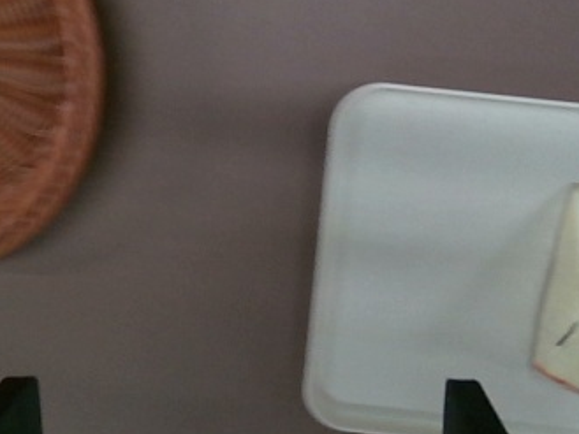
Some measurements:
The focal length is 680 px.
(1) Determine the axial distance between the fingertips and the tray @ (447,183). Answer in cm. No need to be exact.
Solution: About 31 cm, forward only.
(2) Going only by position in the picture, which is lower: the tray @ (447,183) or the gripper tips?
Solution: The gripper tips are lower in the picture.
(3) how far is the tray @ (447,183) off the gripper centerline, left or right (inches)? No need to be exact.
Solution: 5 in right, approximately.
